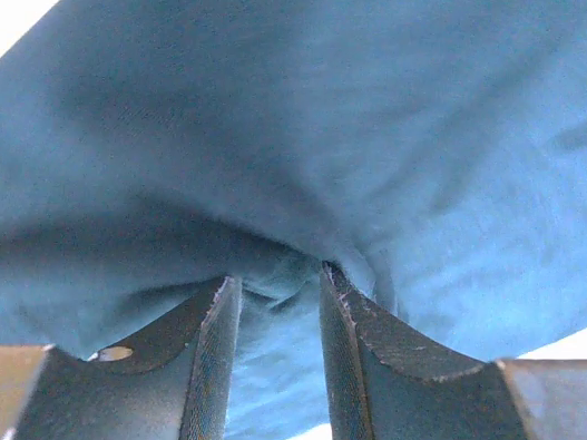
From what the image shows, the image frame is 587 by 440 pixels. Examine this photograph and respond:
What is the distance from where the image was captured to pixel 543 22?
0.400 ft

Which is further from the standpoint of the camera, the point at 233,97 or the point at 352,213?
the point at 352,213

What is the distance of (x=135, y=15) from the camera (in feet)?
0.318

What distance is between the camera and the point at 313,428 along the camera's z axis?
0.231m

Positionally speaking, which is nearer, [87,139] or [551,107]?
[87,139]

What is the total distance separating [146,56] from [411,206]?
9.9cm

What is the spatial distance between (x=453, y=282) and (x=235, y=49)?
13.1 cm

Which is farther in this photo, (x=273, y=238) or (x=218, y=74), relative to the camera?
(x=273, y=238)

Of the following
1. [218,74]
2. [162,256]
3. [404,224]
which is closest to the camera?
[218,74]

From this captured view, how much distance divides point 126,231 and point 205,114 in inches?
1.74

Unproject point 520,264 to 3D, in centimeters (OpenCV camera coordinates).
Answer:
(9.6, 1.9, 18.6)

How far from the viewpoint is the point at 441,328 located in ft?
0.650

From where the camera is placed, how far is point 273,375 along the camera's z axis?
0.621 feet

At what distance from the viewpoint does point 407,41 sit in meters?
0.118

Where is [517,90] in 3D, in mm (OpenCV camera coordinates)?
(70, -40, 136)

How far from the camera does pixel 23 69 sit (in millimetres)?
100

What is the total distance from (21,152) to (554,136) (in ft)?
0.543

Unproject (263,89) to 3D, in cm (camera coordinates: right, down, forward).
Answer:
(-0.8, -3.5, 11.7)

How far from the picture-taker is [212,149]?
0.123 meters

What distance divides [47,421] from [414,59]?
0.393 ft

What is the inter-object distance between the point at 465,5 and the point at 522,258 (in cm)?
11.4

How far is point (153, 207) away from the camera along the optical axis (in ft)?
0.422

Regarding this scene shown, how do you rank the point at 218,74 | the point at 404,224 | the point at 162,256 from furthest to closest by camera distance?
the point at 404,224 > the point at 162,256 > the point at 218,74
